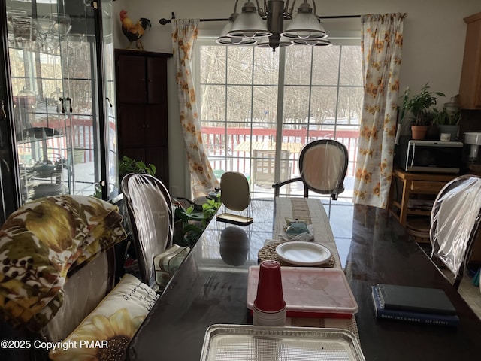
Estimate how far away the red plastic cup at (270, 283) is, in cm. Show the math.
Edges: (270, 260), (269, 312)
Real size ≈ 12.9 cm
Apparent size = √((270 - 269)² + (312 - 260)²) = 52 px
Focal length ≈ 380 px
Depth = focal length · real size / apparent size = 380 · 12.9 / 52 = 94.3 cm
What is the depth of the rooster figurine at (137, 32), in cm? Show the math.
Edges: (121, 10), (142, 49)
Real size ≈ 42.2 cm
Apparent size = √((142 - 121)² + (49 - 10)²) = 44 px
Depth = focal length · real size / apparent size = 380 · 42.2 / 44 = 364.5 cm
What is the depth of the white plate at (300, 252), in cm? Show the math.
Edges: (275, 251), (331, 255)
Real size ≈ 21.7 cm
Apparent size = √((331 - 275)² + (255 - 251)²) = 56 px
Depth = focal length · real size / apparent size = 380 · 21.7 / 56 = 147.2 cm
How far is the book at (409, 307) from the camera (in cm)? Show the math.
Edges: (372, 300), (455, 309)
Real size ≈ 22.8 cm
Apparent size = √((455 - 372)² + (309 - 300)²) = 83 px
Depth = focal length · real size / apparent size = 380 · 22.8 / 83 = 104.4 cm
